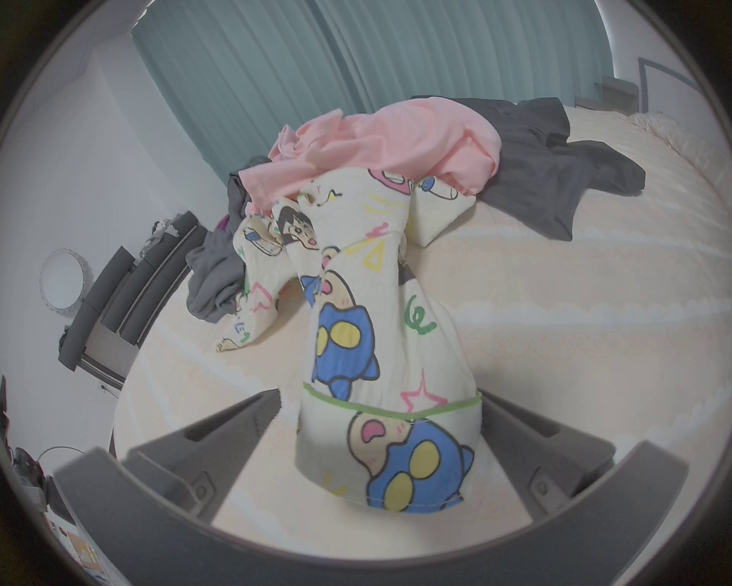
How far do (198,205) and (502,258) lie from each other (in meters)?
2.192

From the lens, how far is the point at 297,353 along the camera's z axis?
0.395 feet

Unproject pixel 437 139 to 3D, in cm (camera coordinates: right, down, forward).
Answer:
(5.6, -11.9, 12.4)

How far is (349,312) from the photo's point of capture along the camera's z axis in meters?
0.079

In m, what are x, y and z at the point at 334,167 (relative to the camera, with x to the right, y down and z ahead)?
(-0.027, -0.110, 0.154)

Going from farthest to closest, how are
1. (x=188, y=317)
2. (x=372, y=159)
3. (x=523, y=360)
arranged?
(x=188, y=317) → (x=372, y=159) → (x=523, y=360)

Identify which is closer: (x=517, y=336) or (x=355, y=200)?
(x=517, y=336)

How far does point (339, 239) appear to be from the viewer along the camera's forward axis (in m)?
0.101

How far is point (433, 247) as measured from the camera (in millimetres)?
137

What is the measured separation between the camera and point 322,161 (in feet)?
0.492

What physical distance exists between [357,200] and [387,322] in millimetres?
77

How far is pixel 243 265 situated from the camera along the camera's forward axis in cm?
18.1

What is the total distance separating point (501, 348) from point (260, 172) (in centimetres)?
22.0

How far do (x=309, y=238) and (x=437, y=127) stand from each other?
0.136 meters

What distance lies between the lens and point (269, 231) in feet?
0.488

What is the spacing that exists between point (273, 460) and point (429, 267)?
150mm

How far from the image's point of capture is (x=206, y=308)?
0.590ft

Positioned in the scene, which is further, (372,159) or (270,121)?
(270,121)

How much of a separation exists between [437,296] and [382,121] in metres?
0.164

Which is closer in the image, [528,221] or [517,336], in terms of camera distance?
[517,336]

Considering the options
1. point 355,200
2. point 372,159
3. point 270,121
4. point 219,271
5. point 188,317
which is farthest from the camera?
point 270,121

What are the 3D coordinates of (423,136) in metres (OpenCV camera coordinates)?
(0.046, -0.126, 0.129)

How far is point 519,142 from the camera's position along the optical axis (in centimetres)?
13.9
